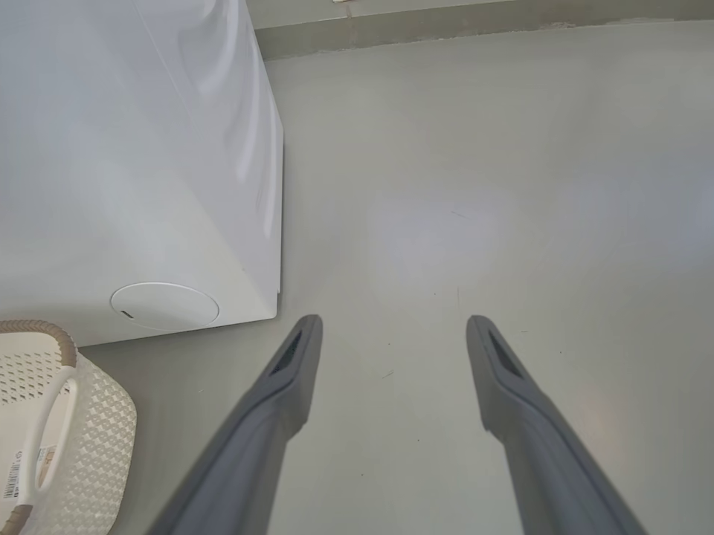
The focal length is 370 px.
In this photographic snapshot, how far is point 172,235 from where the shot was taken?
31.1 centimetres

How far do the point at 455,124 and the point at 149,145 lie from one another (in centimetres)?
55.1

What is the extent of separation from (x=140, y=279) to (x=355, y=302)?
0.232 metres

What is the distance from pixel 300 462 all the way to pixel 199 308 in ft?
0.637

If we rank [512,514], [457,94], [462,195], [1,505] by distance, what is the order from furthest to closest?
[457,94] > [462,195] > [1,505] > [512,514]

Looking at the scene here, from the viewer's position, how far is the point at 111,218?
0.954 feet

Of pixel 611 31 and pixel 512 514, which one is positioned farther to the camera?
pixel 611 31

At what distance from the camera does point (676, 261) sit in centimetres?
43.5

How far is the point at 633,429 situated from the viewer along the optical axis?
335 mm

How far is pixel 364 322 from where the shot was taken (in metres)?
0.446

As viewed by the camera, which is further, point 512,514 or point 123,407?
point 123,407

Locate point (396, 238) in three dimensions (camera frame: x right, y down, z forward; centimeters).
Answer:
(5.6, -4.1, 51.7)

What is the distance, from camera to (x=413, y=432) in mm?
365

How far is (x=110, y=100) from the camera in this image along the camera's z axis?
21.6 cm

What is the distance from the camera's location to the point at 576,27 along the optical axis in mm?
826

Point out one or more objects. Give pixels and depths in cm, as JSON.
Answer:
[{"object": "basket", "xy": [100, 423], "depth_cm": 34.4}, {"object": "machine", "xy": [91, 148], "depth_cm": 24.0}]

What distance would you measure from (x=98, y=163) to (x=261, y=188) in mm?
212

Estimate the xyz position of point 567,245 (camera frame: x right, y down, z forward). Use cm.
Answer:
(28.4, -3.0, 47.2)
